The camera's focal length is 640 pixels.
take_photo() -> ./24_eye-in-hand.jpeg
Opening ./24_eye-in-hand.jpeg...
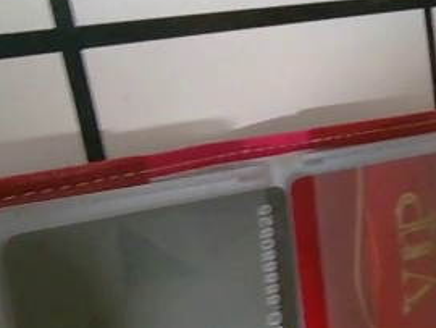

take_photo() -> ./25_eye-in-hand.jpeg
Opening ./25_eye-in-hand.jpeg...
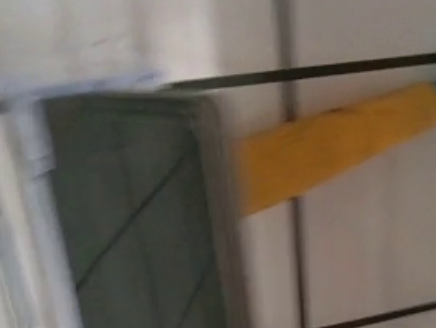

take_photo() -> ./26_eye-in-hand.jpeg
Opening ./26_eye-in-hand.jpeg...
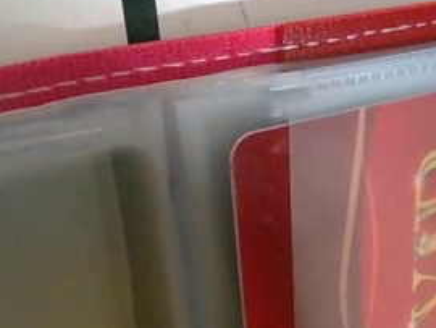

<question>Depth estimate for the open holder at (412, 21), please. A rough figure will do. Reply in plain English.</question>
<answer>I'd estimate 0.09 m.</answer>
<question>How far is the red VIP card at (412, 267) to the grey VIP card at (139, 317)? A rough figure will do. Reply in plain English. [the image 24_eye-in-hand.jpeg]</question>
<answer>Straight line: 0.07 m.</answer>
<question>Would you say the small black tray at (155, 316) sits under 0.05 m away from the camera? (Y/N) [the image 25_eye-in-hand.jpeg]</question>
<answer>N.</answer>
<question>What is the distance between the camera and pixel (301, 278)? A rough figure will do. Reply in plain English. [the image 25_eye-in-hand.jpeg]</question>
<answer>Estimated at 0.24 m.</answer>
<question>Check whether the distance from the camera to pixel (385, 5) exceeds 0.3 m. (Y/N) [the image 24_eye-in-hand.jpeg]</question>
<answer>N.</answer>
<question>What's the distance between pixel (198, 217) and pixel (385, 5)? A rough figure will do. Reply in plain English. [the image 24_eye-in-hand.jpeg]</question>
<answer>I get 0.08 m.</answer>
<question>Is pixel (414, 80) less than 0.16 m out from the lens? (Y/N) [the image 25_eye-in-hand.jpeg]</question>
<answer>N.</answer>
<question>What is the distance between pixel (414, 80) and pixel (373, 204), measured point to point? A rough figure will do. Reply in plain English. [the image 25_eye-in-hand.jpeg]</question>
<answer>Roughly 0.05 m in a straight line.</answer>
